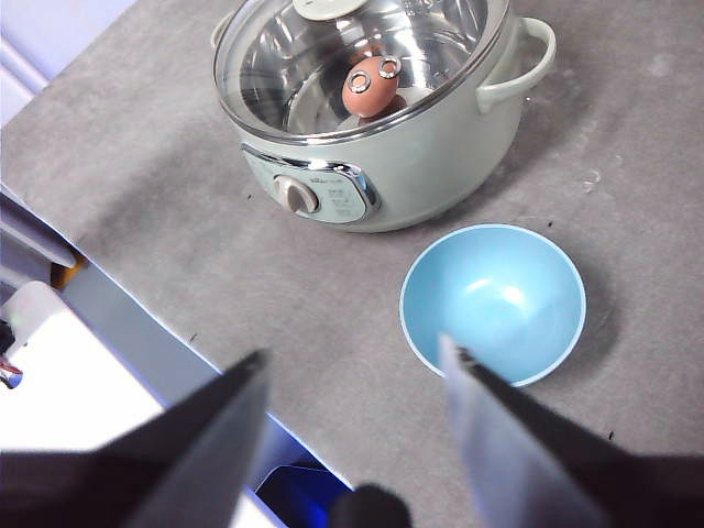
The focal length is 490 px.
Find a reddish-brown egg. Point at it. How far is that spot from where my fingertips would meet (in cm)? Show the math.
Where the fingertips would meet: pixel (360, 358), depth: about 13.4 cm
Reddish-brown egg: pixel (367, 90), depth: about 42.6 cm
Forward = object depth - fingertip depth = 42.6 - 13.4 = 29.2 cm
Right of the fingertips: about 0.6 cm
Down from the fingertips: about -17.3 cm
Distance = sqrt(forward^2 + right^2 + down^2) = sqrt(29.2^2 + 0.6^2 + (-17.3)^2) = 33.9 cm
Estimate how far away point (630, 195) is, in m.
0.40
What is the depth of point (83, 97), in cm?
71.6
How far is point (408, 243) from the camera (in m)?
0.44
